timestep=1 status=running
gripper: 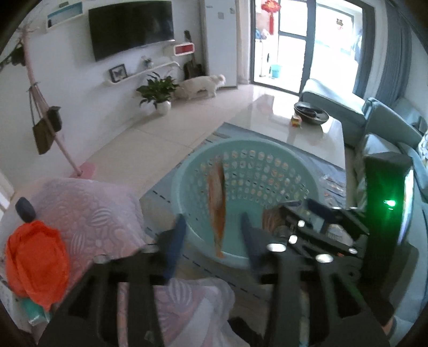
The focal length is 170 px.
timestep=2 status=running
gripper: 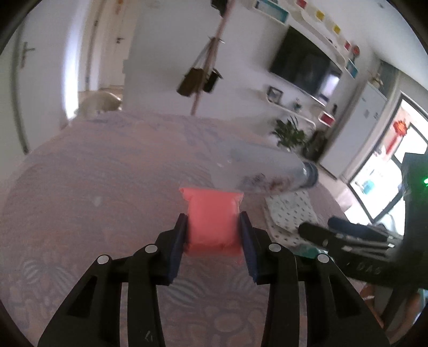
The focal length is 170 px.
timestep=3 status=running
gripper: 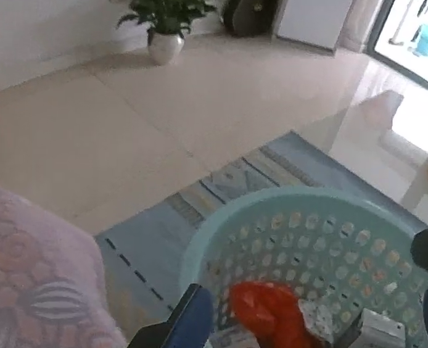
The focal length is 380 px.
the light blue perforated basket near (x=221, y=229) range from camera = 13 inches.
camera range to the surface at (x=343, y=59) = 99 inches.
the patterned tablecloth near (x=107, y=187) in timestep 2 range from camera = 6 inches.
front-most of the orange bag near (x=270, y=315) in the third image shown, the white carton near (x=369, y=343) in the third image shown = The white carton.
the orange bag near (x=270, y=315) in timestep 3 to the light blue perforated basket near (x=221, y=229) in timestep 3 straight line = 6 inches.
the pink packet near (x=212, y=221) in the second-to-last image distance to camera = 4 inches.
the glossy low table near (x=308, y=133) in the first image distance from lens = 31 inches.
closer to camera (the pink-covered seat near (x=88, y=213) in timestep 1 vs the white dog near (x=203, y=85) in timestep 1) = The pink-covered seat.
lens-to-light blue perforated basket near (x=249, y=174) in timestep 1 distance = 15 inches.
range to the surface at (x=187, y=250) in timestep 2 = 4 inches.
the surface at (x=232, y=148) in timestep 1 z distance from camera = 14 inches.
